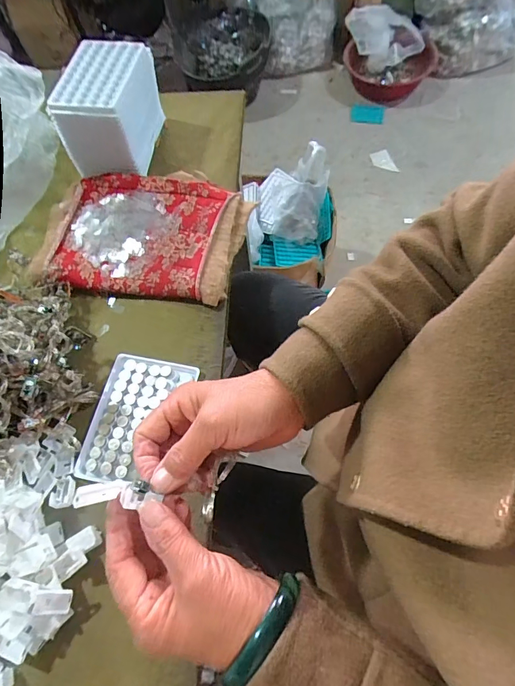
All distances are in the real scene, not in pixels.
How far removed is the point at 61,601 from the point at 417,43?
1.960 metres

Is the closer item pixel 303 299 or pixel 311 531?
pixel 311 531

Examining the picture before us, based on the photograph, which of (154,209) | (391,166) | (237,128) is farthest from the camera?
(391,166)

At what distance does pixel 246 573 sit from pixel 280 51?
1.918 meters

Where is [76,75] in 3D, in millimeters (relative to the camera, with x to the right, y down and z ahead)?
(-218, -322, 464)

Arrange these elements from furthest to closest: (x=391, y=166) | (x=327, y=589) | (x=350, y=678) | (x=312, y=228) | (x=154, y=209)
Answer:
1. (x=391, y=166)
2. (x=312, y=228)
3. (x=154, y=209)
4. (x=327, y=589)
5. (x=350, y=678)

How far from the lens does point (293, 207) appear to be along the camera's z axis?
0.919m

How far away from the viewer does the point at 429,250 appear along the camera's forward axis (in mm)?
300

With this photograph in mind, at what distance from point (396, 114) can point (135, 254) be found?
155.6 centimetres

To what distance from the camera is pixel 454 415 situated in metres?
0.212

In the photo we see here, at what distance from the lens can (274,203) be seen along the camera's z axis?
3.191 ft

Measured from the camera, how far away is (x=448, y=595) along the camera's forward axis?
0.203 metres

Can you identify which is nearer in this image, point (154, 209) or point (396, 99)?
point (154, 209)

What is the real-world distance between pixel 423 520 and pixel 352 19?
6.051 ft

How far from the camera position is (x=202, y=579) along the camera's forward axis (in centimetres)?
22.1

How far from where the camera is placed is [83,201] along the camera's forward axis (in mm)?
488

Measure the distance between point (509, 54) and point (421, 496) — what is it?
6.461 ft

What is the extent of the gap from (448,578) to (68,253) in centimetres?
47.2

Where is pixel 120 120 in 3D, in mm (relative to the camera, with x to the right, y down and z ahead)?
(-156, -253, 438)

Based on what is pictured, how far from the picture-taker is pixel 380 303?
28.2 centimetres

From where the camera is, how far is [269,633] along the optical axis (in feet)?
0.701

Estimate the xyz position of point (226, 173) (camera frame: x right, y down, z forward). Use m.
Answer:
(-0.042, -0.232, 0.526)

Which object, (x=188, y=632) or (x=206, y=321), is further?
(x=206, y=321)
